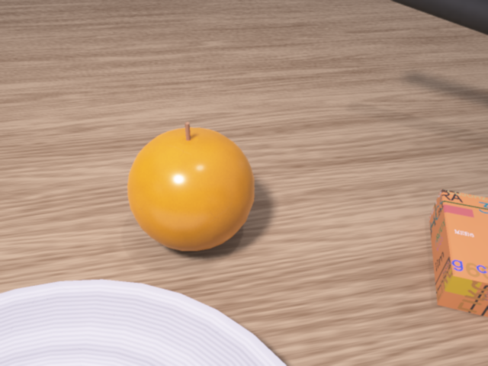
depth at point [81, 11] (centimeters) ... 63.4
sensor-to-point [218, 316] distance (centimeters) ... 19.0
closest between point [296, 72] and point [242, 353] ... point [242, 353]
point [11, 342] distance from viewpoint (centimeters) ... 18.5
